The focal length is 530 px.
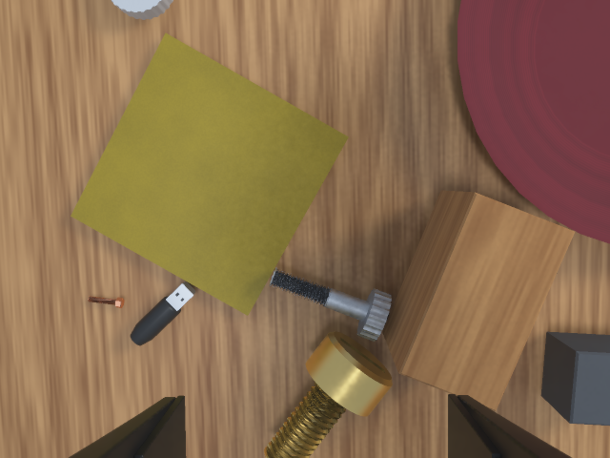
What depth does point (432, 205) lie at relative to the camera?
0.863ft

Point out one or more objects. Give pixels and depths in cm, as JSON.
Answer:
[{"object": "plug", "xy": [161, 315], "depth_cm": 26.1}, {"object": "tile", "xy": [208, 175], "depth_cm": 26.0}, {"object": "block", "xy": [473, 295], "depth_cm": 20.6}, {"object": "bolt", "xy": [342, 302], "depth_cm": 25.2}, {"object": "cube", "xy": [578, 377], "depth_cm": 23.5}]

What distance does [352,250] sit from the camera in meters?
0.266

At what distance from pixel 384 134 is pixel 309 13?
6.8cm

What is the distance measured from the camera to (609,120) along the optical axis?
9.96 inches

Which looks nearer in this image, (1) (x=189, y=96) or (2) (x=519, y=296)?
(2) (x=519, y=296)

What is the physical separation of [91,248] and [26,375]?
76 mm

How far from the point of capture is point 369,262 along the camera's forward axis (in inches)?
10.50

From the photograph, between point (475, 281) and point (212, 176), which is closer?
point (475, 281)

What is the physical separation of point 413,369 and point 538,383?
9.9cm

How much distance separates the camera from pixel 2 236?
0.892 ft

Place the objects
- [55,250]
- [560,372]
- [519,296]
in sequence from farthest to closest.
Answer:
[55,250], [560,372], [519,296]

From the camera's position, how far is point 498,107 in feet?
0.794

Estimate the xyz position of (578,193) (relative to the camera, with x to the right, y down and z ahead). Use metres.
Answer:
(0.126, -0.016, 0.245)

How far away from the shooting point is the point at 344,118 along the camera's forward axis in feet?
0.857

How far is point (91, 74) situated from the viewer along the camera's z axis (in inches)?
10.38

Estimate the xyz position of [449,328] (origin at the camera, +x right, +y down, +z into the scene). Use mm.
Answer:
(56, 39, 207)

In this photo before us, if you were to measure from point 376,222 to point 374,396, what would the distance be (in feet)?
0.271
